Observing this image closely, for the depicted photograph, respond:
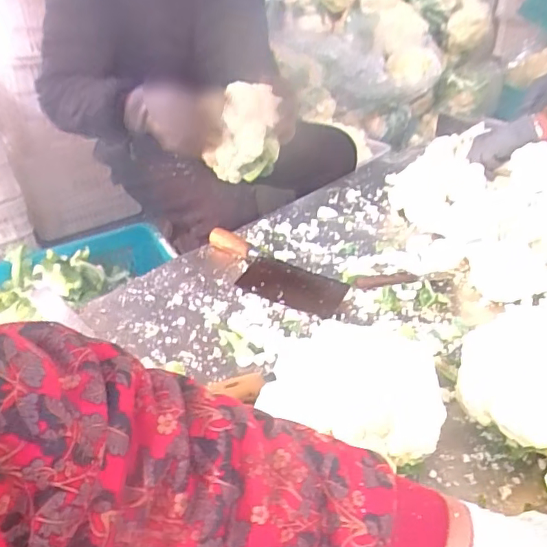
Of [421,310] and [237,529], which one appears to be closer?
[237,529]

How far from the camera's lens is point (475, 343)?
64.4 cm

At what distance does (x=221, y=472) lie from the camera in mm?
290

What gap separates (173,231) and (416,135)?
109.2cm

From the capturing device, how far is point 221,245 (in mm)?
899

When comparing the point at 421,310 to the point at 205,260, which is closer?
the point at 421,310

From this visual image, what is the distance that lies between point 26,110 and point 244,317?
1063 mm

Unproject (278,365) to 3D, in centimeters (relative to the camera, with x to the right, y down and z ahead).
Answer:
(0.7, 12.3, 69.4)

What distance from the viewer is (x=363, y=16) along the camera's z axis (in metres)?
2.127

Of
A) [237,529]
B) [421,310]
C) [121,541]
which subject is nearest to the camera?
[121,541]

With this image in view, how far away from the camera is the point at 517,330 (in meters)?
0.644

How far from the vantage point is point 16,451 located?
8.57 inches

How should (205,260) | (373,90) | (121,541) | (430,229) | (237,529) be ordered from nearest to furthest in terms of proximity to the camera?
(121,541) < (237,529) < (205,260) < (430,229) < (373,90)

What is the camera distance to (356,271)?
34.85 inches

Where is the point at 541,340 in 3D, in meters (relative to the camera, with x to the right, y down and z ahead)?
(0.324, 0.081, 0.625)

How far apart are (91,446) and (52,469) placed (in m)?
0.019

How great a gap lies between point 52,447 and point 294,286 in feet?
2.029

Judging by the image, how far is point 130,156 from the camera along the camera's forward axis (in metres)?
1.096

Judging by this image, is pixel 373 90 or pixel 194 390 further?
pixel 373 90

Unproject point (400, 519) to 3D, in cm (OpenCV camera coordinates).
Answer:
(7.9, 15.3, 32.1)

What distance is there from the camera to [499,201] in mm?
964

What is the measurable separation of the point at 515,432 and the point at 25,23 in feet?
4.306

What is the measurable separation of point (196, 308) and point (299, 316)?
158mm
